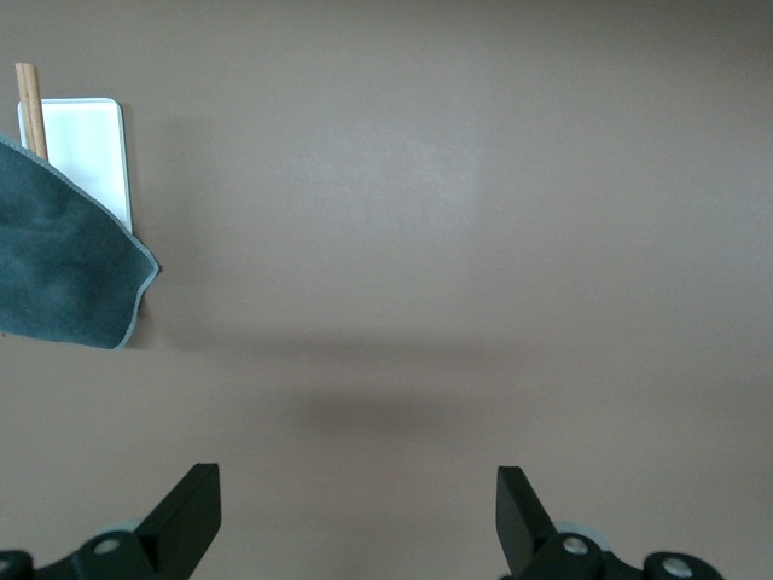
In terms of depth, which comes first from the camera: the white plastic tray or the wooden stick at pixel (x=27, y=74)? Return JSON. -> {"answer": "wooden stick"}
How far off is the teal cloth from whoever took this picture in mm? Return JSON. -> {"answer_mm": 431}
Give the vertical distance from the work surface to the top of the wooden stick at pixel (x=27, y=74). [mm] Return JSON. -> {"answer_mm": 100}
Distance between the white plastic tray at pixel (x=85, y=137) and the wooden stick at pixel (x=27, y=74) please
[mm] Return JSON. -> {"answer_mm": 101}
